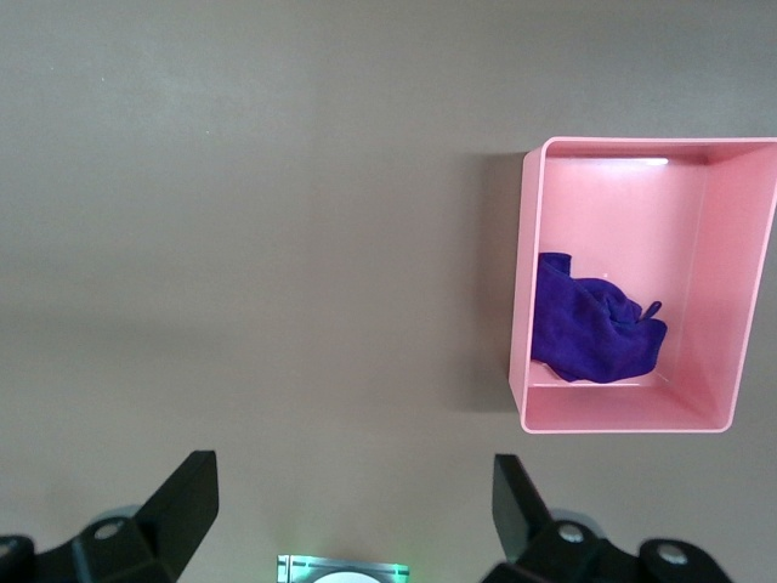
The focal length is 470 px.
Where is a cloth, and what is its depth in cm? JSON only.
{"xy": [595, 334], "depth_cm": 57.5}
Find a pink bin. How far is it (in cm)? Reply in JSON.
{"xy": [664, 219], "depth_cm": 57.2}
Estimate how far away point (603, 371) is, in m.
0.590
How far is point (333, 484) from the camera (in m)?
0.666
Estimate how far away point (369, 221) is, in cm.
57.3
